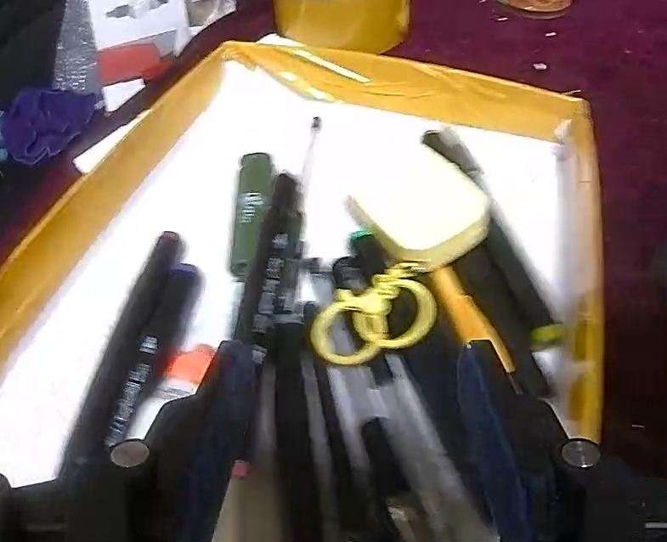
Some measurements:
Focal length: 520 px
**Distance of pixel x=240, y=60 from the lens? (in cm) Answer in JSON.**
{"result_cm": 31.0}

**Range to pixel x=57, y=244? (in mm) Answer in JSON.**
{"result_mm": 217}

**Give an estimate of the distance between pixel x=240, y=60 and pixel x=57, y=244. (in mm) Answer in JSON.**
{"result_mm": 167}

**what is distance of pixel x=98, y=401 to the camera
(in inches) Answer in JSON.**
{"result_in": 7.1}

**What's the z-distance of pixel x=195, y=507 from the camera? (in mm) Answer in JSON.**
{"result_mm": 77}

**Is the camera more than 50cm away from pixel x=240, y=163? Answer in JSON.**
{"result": false}

